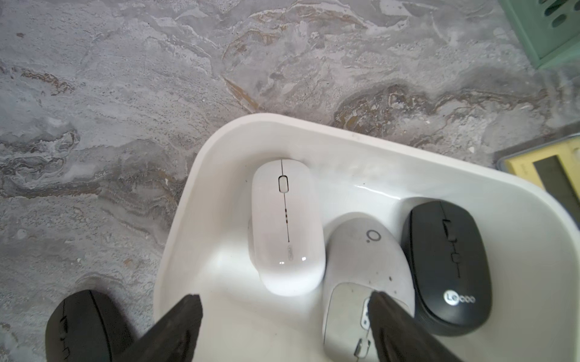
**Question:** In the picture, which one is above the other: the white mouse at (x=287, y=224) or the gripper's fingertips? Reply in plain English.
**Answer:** In the picture, the white mouse at (x=287, y=224) is above the gripper's fingertips.

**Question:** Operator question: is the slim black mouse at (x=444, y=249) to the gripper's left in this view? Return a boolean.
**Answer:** false

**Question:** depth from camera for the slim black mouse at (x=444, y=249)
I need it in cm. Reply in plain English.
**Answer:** Looks like 15.4 cm.

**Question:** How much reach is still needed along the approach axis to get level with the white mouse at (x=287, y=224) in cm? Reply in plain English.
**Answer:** 6.3 cm from the fingertips.

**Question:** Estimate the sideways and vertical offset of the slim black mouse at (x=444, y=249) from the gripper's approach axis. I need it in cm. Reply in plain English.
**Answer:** Move 12.1 cm to the right and 2.2 cm down.

